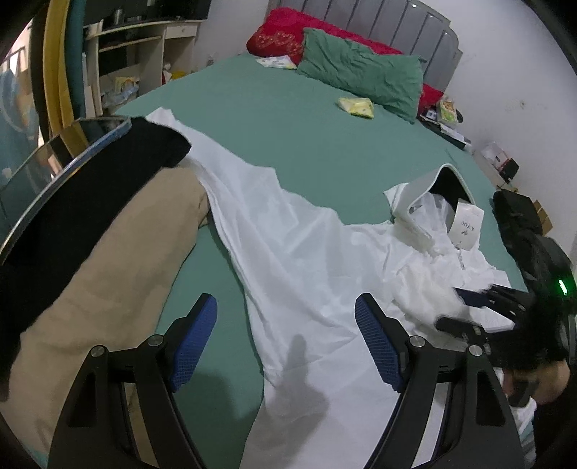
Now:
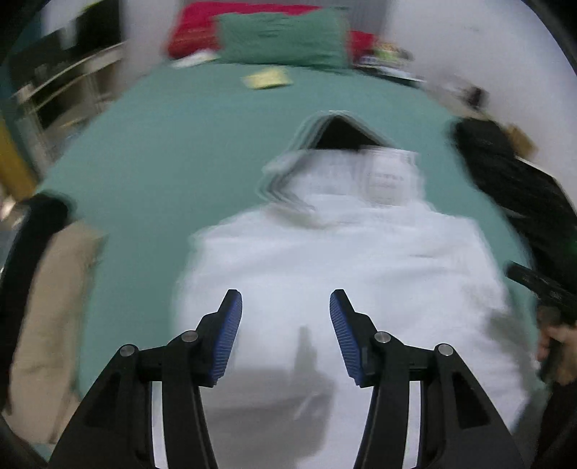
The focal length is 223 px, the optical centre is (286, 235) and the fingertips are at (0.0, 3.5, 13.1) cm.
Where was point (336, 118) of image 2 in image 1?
[447, 171]
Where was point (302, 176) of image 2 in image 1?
[420, 210]
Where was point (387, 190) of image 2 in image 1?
[462, 236]
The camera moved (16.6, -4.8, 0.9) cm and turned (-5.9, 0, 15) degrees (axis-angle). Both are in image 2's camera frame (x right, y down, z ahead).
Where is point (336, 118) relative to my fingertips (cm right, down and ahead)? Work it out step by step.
Match in image 1: (447, 171)
Lens distortion: too large to triangulate
Depth by eye ≈ 26.4 cm
Right of the camera ≈ 6.6 cm
Down from the camera ≈ -15.6 cm
Offset = (right, down, depth) − fingertips = (6.6, -15.6, 26.4) − (0.0, 3.5, 13.1) = (6.6, -19.1, 13.3) cm
Between the fingers? no
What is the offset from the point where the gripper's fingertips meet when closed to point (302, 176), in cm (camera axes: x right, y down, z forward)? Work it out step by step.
Match in image 1: (420, 210)
Lens distortion: too large to triangulate
Depth by eye ≈ 28.8 cm
Right of the camera ≈ 2.0 cm
Down from the camera ≈ -7.8 cm
Offset = (right, down, depth) − fingertips = (2.0, -7.8, 28.8) − (0.0, 3.5, 13.1) = (2.0, -11.3, 15.7) cm
Between the fingers? no
